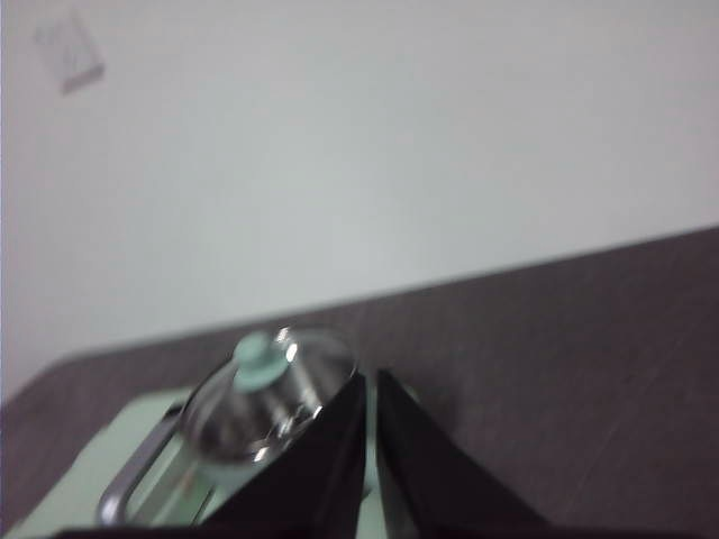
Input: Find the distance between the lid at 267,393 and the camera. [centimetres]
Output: From the viewpoint of this photo, the lid at 267,393 is 39.5 cm away.
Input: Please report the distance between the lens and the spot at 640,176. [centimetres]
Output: The estimated depth of the spot at 640,176 from the camera is 69.1 cm.
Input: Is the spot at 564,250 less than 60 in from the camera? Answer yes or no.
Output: yes
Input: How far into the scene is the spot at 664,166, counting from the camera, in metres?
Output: The depth of the spot at 664,166 is 0.680 m.
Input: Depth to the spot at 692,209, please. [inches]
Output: Measured from the camera, the spot at 692,209 is 27.5 in away.
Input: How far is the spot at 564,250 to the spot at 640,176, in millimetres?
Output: The real-world distance between the spot at 564,250 and the spot at 640,176 is approximately 142 mm.
